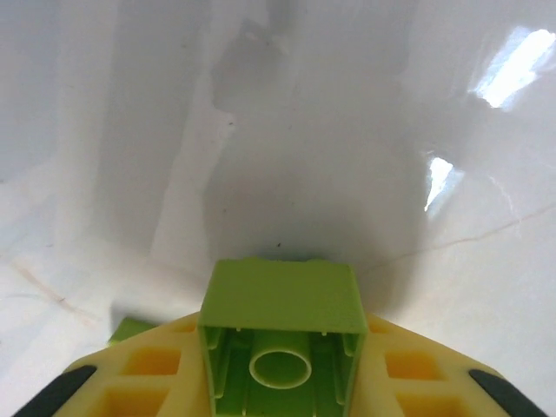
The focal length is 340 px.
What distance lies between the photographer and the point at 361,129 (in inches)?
2.85

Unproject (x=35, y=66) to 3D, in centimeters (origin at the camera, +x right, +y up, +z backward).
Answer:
(-5.4, 3.2, -7.6)

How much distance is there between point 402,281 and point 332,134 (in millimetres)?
44

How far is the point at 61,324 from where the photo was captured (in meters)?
0.119

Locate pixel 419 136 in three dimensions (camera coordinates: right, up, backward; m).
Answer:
(0.030, 0.015, -0.071)

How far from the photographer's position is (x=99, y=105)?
0.256ft

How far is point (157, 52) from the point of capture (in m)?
0.071

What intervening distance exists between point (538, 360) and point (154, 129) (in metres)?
0.120

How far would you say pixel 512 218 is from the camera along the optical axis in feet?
0.252

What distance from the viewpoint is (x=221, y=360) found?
6.7 cm

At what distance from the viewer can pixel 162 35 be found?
69 mm

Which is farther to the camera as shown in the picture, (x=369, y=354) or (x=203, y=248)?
(x=203, y=248)

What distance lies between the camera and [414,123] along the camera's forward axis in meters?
0.070

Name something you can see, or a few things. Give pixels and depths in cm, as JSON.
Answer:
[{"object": "small green lego", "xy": [282, 340], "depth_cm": 7.6}]

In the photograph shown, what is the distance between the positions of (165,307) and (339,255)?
58 mm

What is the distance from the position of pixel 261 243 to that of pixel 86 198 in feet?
0.160

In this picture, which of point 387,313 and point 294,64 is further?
point 387,313

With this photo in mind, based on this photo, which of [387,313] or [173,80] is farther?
[387,313]
